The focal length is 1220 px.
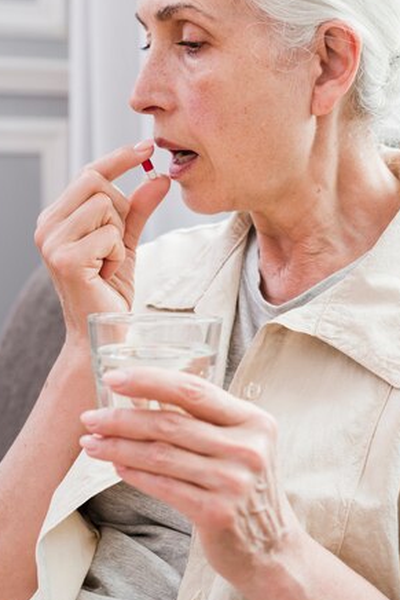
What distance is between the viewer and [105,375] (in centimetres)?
93

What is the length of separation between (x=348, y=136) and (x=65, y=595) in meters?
0.61

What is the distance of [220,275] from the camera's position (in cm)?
148

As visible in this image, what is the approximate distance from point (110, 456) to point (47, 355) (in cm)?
108

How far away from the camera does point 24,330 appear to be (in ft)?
6.84

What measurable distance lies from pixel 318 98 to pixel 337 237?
0.16m

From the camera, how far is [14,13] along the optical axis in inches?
110

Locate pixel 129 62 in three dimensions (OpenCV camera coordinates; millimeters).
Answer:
(-142, -482, 2484)

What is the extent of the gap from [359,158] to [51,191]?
5.12 feet

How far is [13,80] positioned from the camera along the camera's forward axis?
2801 millimetres

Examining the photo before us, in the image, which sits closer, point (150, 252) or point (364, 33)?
point (364, 33)

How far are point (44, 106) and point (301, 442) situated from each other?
1.80 metres

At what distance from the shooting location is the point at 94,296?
4.62 ft

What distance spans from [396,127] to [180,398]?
2.33ft

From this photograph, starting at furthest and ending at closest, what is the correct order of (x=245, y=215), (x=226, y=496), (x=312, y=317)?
(x=245, y=215)
(x=312, y=317)
(x=226, y=496)

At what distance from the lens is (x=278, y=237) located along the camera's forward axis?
1444 millimetres

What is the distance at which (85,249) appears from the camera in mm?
1396

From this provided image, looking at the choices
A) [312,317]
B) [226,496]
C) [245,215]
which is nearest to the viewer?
[226,496]

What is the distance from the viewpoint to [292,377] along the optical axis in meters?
1.29

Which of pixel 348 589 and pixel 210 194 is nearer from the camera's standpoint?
pixel 348 589

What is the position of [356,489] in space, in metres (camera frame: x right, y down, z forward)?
(0.16, 0.19, 1.21)

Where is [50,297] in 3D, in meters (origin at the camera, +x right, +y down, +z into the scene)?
(-0.25, 0.00, 2.06)
